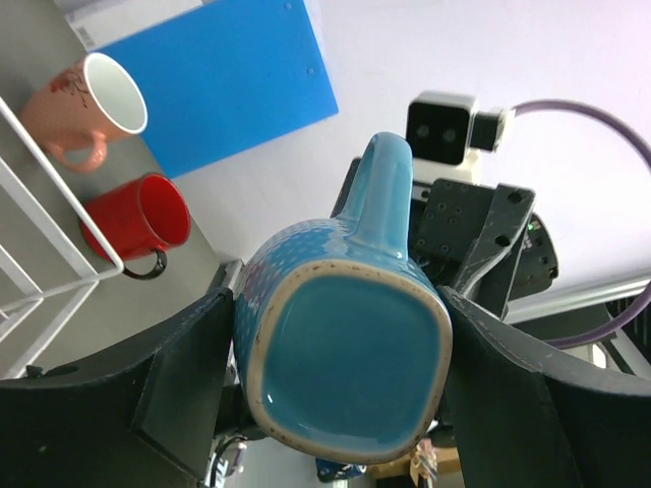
Query: Hey, which is nearer the camera, the spot at 555,33 or the red mug at 142,219?
Result: the red mug at 142,219
Query: depth of the spot at 338,172
Result: 66.5 cm
Query: Would you say the spot at 400,310 sits under 20 cm away from the camera?
Result: yep
